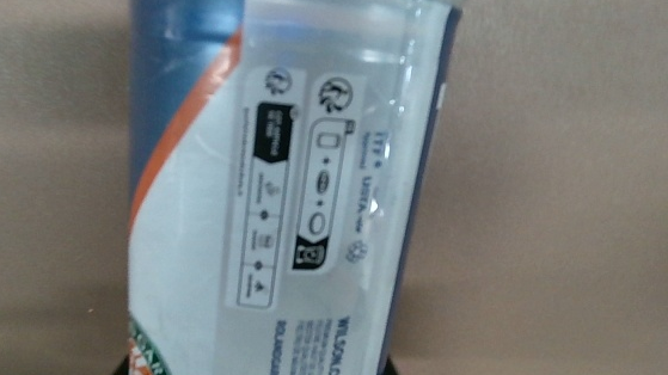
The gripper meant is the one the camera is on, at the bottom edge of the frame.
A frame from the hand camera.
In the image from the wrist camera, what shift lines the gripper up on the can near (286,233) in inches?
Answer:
0.4 right and 2.3 up
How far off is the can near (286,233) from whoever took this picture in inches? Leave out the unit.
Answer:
3.8
